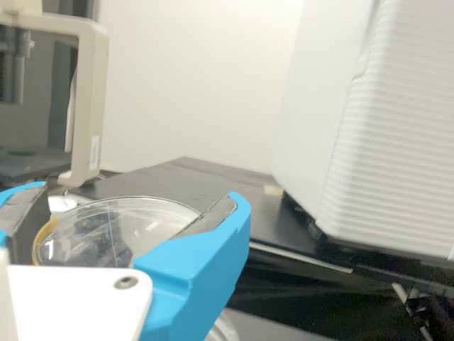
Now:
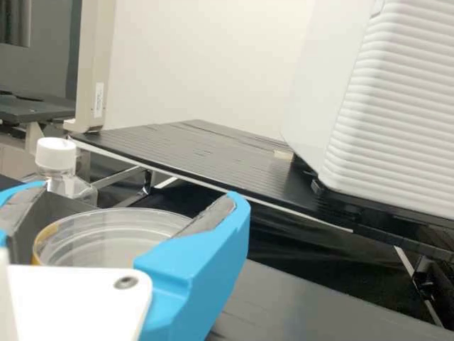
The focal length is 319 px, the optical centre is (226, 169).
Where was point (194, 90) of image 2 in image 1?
[178, 128]
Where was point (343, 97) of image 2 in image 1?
[335, 148]
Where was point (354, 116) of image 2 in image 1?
[348, 168]
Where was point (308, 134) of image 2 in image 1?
[300, 177]
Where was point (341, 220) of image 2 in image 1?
[338, 261]
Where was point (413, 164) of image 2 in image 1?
[406, 209]
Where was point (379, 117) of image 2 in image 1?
[371, 168]
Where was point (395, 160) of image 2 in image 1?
[389, 206]
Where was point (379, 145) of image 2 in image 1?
[373, 193]
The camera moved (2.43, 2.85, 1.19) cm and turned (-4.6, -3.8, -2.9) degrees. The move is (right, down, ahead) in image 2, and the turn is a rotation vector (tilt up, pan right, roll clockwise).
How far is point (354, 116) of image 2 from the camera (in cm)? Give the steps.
In image 1: (348, 168)
Lens distortion: small
With the camera's turn undone = (348, 168) rotated by (4.6, 3.8, 2.9) degrees = (374, 149)
Shift in y = 149 - 116 = 33 px
Pixels from centre = 149 - 169 = -20 px
Depth = (focal length * move down - pixels from centre * move ahead) / shift = (319 * 2.85 - (-20) * 1.19) / 33 = (909.15 - (-23.8)) / 33 = 932.95 / 33 = 28.3 cm
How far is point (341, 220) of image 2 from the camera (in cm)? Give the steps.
In image 1: (338, 261)
Lens distortion: small
With the camera's turn undone = (338, 261) rotated by (4.6, 3.8, 2.9) degrees = (356, 242)
Shift in y = 242 - 220 = 22 px
Pixels from centre = 242 - 169 = 73 px
Depth = (focal length * move down - pixels from centre * move ahead) / shift = (319 * 2.85 - 73 * 1.19) / 22 = (909.15 - 86.87) / 22 = 822.28 / 22 = 37.4 cm
